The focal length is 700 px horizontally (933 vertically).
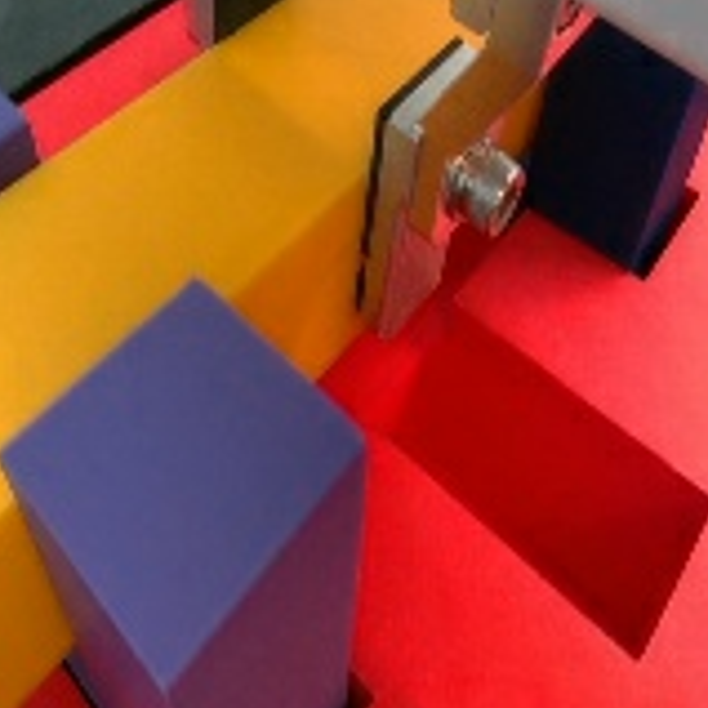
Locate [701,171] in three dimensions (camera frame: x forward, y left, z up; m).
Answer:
(0.195, -0.091, 0.036)

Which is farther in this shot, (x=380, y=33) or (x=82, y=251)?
(x=380, y=33)

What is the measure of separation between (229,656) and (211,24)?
0.293 feet

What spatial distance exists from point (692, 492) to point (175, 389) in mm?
110

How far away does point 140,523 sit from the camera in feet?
0.235

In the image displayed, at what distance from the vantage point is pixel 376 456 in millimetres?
144

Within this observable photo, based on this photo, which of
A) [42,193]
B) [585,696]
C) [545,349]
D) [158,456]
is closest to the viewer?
[158,456]

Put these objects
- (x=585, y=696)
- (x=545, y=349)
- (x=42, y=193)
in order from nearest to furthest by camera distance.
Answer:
(x=42, y=193), (x=585, y=696), (x=545, y=349)

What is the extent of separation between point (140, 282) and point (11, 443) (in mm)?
25

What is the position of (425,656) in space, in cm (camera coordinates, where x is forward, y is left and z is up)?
(12.3, -1.2, -3.9)

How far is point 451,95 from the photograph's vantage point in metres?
0.105

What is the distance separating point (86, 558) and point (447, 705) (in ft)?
0.234

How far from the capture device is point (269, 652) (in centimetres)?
7.9

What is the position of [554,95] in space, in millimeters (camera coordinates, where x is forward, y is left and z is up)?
(167, -46, 45)

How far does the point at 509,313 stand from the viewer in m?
0.166

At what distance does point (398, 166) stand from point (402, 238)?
0.042 ft

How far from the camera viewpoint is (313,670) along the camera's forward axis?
0.096 metres

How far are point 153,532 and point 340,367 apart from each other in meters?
0.100

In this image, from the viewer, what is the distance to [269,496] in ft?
0.243

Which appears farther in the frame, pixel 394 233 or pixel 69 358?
pixel 394 233

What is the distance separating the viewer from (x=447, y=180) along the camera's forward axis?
0.110 m

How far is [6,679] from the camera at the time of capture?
0.087 meters
